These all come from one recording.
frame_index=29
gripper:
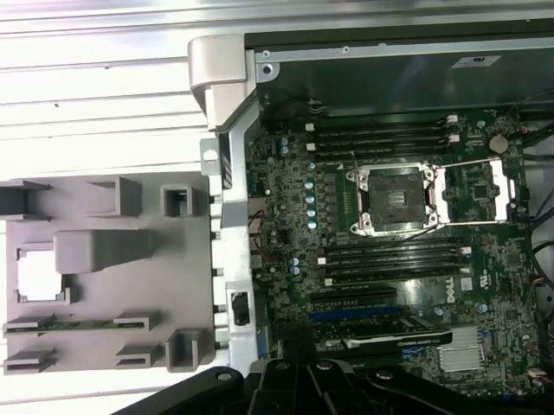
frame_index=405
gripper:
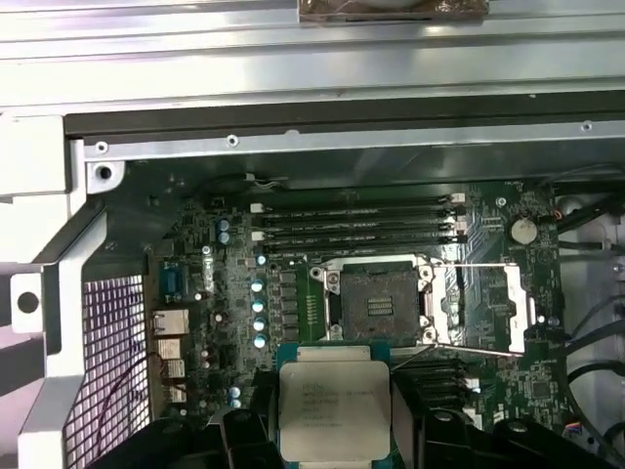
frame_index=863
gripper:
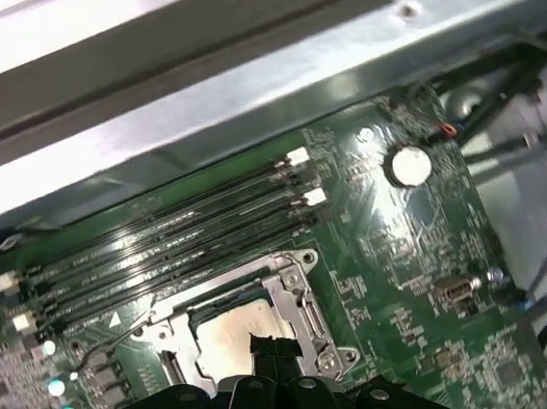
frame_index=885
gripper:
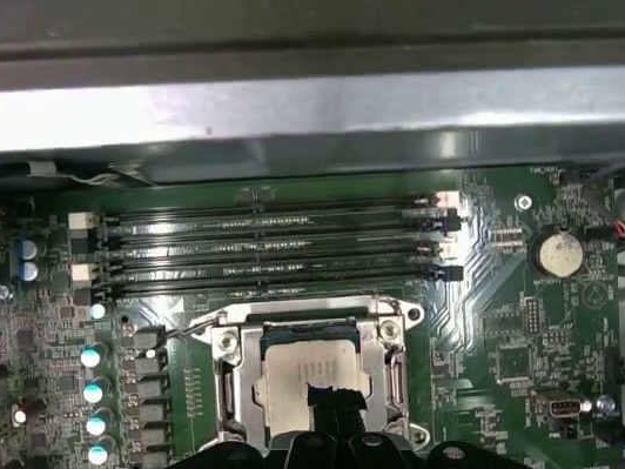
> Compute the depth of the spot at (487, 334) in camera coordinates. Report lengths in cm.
21.3 cm
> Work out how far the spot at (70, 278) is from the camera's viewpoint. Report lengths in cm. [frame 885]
20.0 cm
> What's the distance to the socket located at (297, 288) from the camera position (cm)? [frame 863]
21.0 cm
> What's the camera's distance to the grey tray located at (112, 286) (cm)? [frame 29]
36.4 cm
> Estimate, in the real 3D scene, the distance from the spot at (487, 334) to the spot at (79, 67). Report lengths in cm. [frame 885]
20.3 cm
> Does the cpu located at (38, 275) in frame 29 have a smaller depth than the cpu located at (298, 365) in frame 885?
no
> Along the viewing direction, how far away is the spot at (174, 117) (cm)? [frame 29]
37.9 cm
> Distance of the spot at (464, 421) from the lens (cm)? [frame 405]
10.9 cm
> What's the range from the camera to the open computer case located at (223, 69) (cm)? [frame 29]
21.0 cm
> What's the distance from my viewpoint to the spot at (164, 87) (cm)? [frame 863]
6.0 cm
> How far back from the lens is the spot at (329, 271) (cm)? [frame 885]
20.5 cm
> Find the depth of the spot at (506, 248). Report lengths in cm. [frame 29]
36.3 cm
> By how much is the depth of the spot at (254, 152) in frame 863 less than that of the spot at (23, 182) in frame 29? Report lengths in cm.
11.8 cm
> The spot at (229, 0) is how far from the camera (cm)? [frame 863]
5.9 cm
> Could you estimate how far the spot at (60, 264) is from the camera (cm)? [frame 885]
20.0 cm
